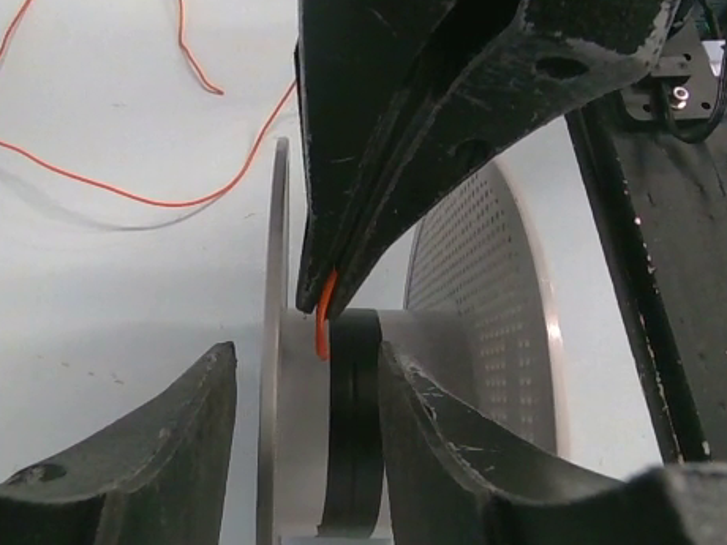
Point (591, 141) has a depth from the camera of 42.3 cm.
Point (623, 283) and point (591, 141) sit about 10.2 cm from each other.
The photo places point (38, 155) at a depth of 36.6 cm.
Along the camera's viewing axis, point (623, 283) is 38.1 cm out.
